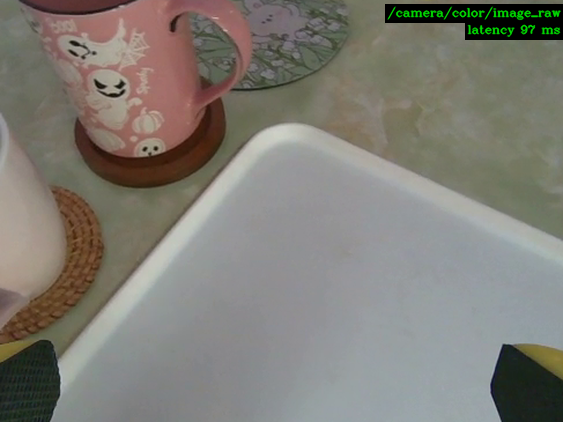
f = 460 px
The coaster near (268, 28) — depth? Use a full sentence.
In camera coordinates, the coaster near (268, 28) has a depth of 39.6 cm.
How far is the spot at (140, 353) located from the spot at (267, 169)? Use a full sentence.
The spot at (140, 353) and the spot at (267, 169) sit about 14.2 cm from each other.
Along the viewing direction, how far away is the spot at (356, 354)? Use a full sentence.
From where the picture was taken, the spot at (356, 354) is about 24.9 cm away.
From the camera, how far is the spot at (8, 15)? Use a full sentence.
The depth at the spot at (8, 15) is 40.9 cm.
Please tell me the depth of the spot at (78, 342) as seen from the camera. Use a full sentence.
The depth of the spot at (78, 342) is 24.0 cm.
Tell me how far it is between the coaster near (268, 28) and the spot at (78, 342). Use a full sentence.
The actual distance between the coaster near (268, 28) and the spot at (78, 342) is close to 29.6 cm.
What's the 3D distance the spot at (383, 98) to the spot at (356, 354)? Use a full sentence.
The Euclidean distance from the spot at (383, 98) to the spot at (356, 354) measures 19.9 cm.
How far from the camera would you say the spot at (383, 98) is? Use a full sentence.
The z-distance from the camera to the spot at (383, 98) is 35.4 cm.
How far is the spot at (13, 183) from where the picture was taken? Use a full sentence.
Measured from the camera, the spot at (13, 183) is 19.3 cm away.
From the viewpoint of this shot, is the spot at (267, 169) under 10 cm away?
Nope
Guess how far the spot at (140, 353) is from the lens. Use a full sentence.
The distance between the lens and the spot at (140, 353) is 24.8 cm.
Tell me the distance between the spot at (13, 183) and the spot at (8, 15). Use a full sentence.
In the real scene, the spot at (13, 183) and the spot at (8, 15) are separated by 31.0 cm, point to point.
